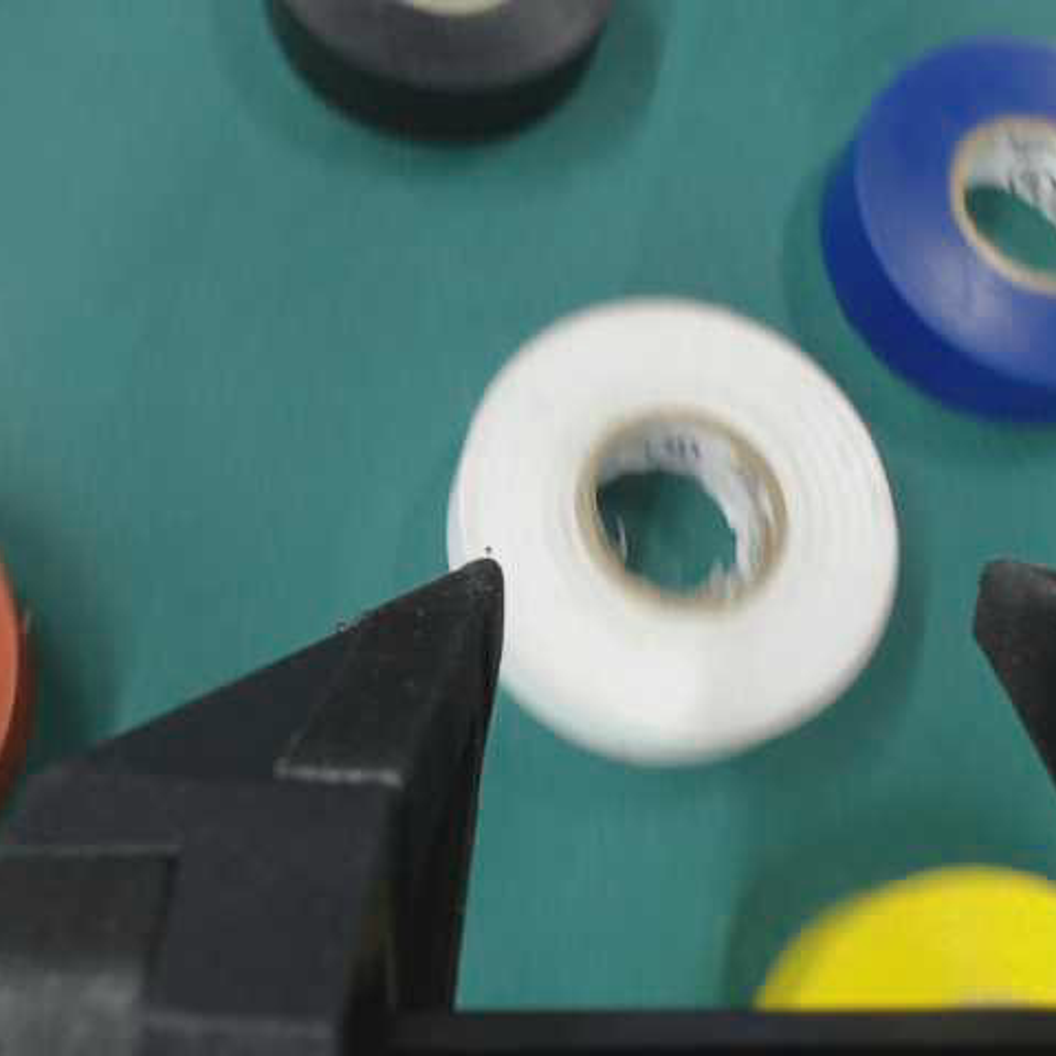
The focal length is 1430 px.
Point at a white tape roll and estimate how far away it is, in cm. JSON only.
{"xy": [652, 676], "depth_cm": 23.0}
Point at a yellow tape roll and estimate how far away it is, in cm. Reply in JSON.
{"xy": [971, 936], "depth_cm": 22.3}
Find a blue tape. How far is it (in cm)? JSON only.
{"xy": [999, 346], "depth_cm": 25.9}
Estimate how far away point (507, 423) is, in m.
0.24
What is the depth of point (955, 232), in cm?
26.6
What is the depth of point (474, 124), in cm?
27.3
